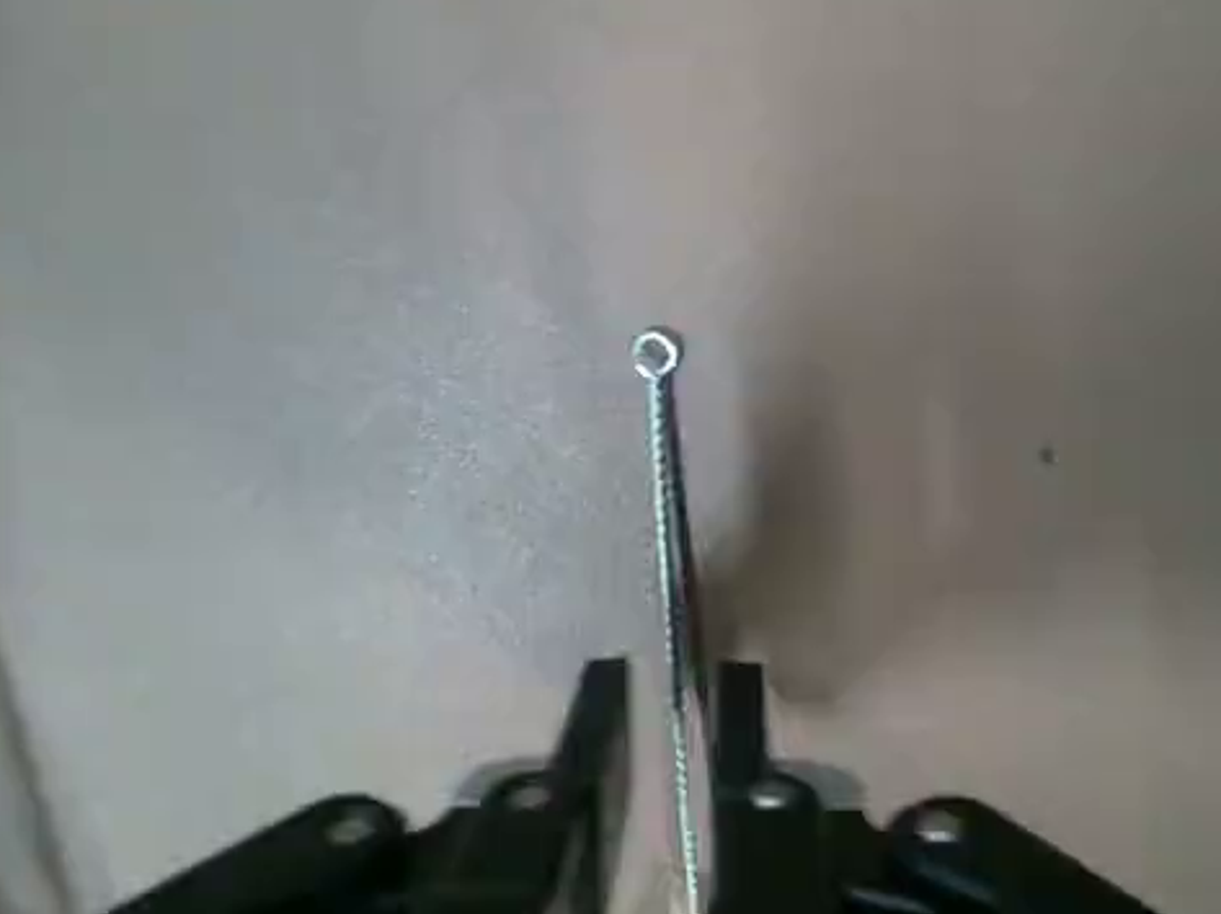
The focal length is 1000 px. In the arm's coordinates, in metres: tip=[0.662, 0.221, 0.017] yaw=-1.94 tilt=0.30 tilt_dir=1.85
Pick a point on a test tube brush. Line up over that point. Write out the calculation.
Test tube brush: pixel (656, 486)
Spot straight below the gripper: (685, 692)
Error right in the picture ≈ -0.005 m
Error up in the picture ≈ 0.035 m
Picture right, in the arm's axes = (cos(yaw), sin(yaw)) = (cos(-1.94), sin(-1.94)) = (-0.361, -0.933)
Picture up, in the arm's axes = (-sin(yaw), cos(yaw)) = (0.933, -0.361)
Move = error right · picture right + error up · picture up = -0.005 · (-0.361, -0.933) + 0.035 · (0.933, -0.361) = (0.034, -0.008) m
Target = tip + move = (0.662, 0.221) + (0.034, -0.008) = (0.696, 0.213) m
Length of the move = √(0.034² + (-0.008)²) = 0.035 m
Lined up before the move (within 0.02 m)? 0.035 ≥ 0.02, so no
